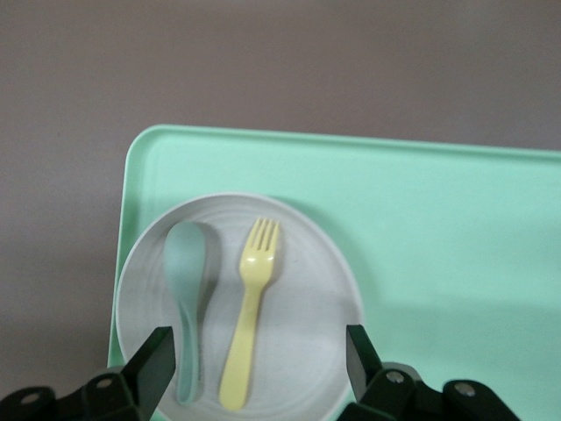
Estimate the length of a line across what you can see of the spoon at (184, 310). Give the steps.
True size ≈ 14.4 cm
Opposite edges: (184, 221), (184, 403)
Apparent size = 403 - 221 = 182 px
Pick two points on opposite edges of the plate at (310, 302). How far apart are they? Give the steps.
True size ≈ 19.1 cm
Opposite edges: (116, 306), (362, 306)
Apparent size = 362 - 116 = 246 px
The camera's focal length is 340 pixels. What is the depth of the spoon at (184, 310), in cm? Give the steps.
Distance = focal length * true size / apparent size = 340 * 14.4 / 182 = 26.9 cm
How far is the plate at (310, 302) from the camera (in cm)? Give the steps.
Distance = focal length * true size / apparent size = 340 * 19.1 / 246 = 26.4 cm
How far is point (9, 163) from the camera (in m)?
0.331
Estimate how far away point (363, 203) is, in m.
0.260
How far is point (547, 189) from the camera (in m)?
0.235
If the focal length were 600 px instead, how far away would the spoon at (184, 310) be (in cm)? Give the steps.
Distance = focal length * true size / apparent size = 600 * 14.4 / 182 = 47.5 cm
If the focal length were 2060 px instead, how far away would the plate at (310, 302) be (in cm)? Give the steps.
Distance = focal length * true size / apparent size = 2060 * 19.1 / 246 = 159.9 cm
